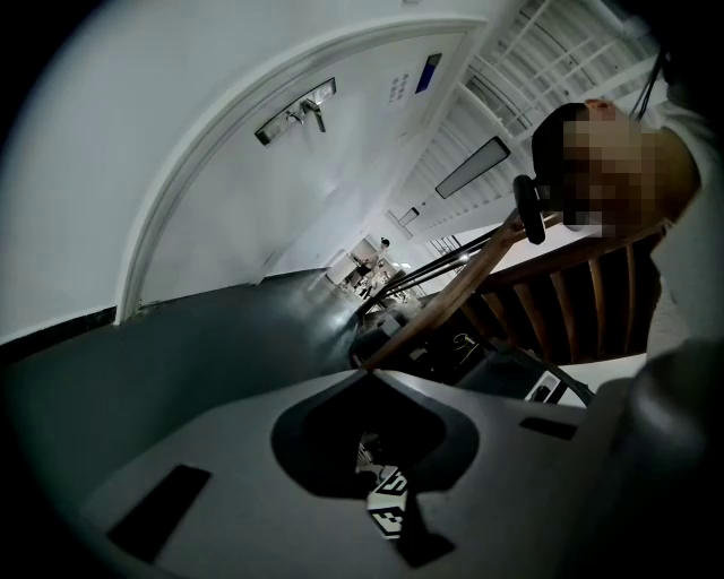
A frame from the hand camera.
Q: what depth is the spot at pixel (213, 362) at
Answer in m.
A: about 0.582 metres
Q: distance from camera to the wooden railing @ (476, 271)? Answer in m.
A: about 1.295 metres
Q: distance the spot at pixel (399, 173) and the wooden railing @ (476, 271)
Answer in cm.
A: about 188.0 centimetres
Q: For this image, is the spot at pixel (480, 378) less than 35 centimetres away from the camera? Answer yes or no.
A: no
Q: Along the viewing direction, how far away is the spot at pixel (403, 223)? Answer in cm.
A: about 412.1 centimetres
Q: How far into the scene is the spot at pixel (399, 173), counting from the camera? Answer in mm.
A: about 2237 millimetres
